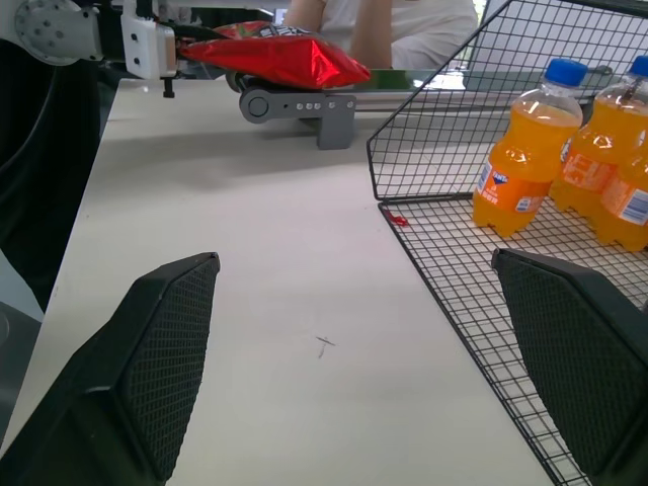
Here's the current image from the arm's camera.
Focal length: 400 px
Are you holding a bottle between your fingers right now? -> No, there is nothing between my fingers.
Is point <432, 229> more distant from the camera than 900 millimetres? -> no
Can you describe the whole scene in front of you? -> I'm looking over a white tabletop with my two black textured fingers in the foreground. On the right, bottles of orange drink with blue caps stand in a black wire mesh basket. At the back, a shiny red package is by some grey and white mechanical parts, and a person in a white top is partly visible behind the table.
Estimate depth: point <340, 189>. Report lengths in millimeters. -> 437
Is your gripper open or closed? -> My gripper is open, with its two black fingers spread wide apart.
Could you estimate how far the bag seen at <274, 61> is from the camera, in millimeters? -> 419
